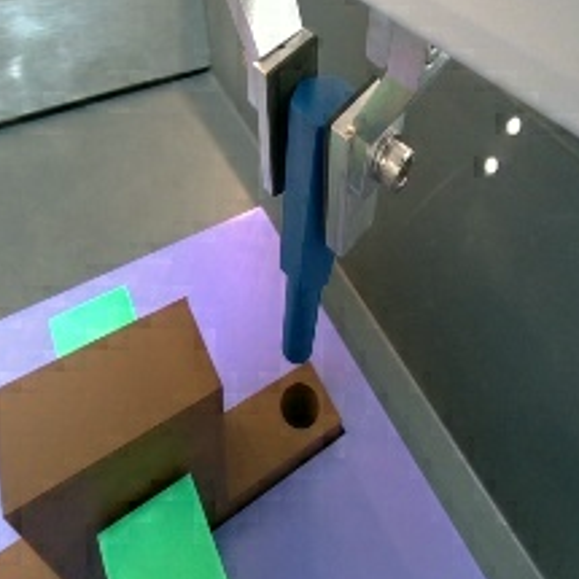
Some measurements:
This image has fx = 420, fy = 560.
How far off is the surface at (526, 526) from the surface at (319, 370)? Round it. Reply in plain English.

approx 5 inches

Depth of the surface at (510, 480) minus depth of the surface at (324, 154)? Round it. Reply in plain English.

5 inches.

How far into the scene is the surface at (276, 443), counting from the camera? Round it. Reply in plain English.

About 8 inches from the camera.

